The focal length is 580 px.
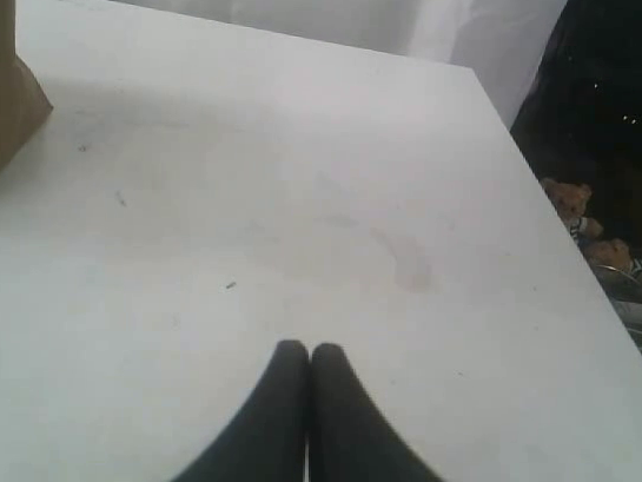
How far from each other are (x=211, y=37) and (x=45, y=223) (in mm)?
350

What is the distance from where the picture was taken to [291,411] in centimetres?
8.8

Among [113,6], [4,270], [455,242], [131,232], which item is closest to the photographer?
[4,270]

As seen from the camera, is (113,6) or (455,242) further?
(113,6)

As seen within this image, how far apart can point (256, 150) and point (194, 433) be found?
0.840 ft

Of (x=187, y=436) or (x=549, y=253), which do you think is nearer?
(x=187, y=436)

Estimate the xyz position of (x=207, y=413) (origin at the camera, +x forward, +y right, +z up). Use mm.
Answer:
(271, -54, -81)

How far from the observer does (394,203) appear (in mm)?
444

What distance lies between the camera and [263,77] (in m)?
0.573

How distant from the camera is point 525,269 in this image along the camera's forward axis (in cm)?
41.3

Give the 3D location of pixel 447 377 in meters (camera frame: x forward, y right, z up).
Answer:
(0.320, 0.068, -0.075)

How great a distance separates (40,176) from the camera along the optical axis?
0.380 meters

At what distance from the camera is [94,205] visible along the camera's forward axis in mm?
368

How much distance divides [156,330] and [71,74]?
0.300 metres

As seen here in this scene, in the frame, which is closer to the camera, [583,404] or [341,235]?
[583,404]

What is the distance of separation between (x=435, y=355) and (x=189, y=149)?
9.57 inches

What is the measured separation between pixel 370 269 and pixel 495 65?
1.714 feet

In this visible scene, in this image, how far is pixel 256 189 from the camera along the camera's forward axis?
16.55 inches

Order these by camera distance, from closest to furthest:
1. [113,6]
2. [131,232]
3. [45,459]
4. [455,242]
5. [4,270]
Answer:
[45,459] → [4,270] → [131,232] → [455,242] → [113,6]

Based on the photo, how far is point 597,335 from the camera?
14.77 inches

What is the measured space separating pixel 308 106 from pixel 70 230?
0.880 ft

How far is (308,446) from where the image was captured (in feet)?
0.333

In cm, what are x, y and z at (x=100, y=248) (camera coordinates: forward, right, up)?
(34.0, -13.2, -0.4)
